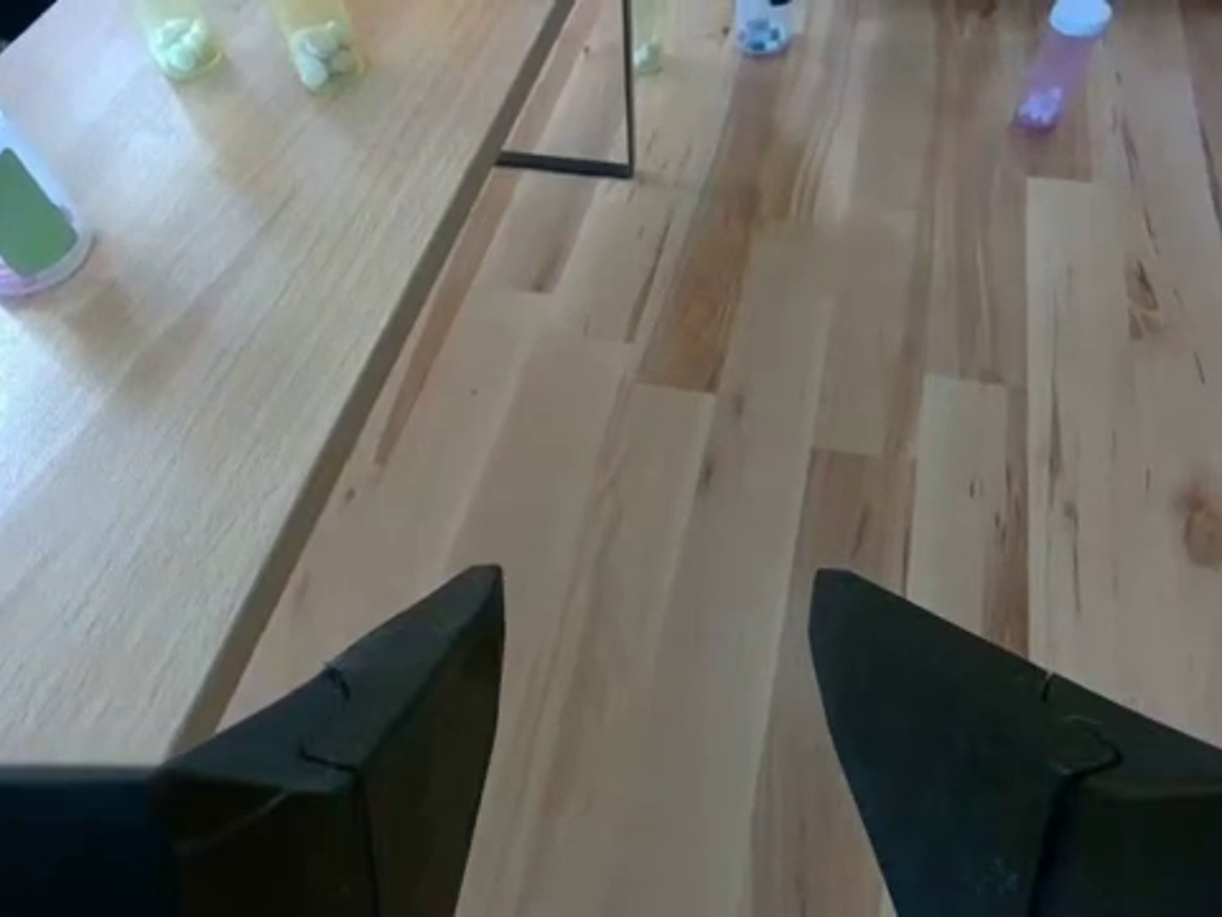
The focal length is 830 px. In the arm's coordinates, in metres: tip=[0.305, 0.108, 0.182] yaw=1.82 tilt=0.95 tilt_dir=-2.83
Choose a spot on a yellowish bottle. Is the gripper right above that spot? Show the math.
Yellowish bottle: at (324, 64)
Going straight down, the gripper lands at: (685, 861)
Gap right in the picture ≈ -0.102 m
Gap up in the picture ≈ 0.213 m
Picture right, in the arm's axes = (cos(yaw), sin(yaw)) = (cos(1.82), sin(1.82)) = (-0.247, 0.969)
Picture up, in the arm's axes = (-sin(yaw), cos(yaw)) = (-0.969, -0.247)
Move = gap right × picture right + gap up × picture up = -0.102 × (-0.247, 0.969) + 0.213 × (-0.969, -0.247) = (-0.181, -0.151) m
Goal = tip + move = (0.305, 0.108) + (-0.181, -0.151) = (0.124, -0.043) m
Distance to move = √((-0.181)² + (-0.151)²) = 0.236 m
Lined up (within 0.02 m)? 0.236 ≥ 0.02, so no
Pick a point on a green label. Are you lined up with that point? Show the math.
Green label: at (24, 227)
Going straight down, the gripper lands at: (685, 861)
Gap right in the picture ≈ -0.162 m
Gap up in the picture ≈ 0.125 m
Picture right, in the arm's axes = (cos(yaw), sin(yaw)) = (cos(1.82), sin(1.82)) = (-0.247, 0.969)
Picture up, in the arm's axes = (-sin(yaw), cos(yaw)) = (-0.969, -0.247)
Move = gap right × picture right + gap up × picture up = -0.162 × (-0.247, 0.969) + 0.125 × (-0.969, -0.247) = (-0.081, -0.188) m
Goal = tip + move = (0.305, 0.108) + (-0.081, -0.188) = (0.224, -0.080) m
Distance to move = √((-0.081)² + (-0.188)²) = 0.205 m
Lined up (within 0.02 m)? 0.205 ≥ 0.02, so no
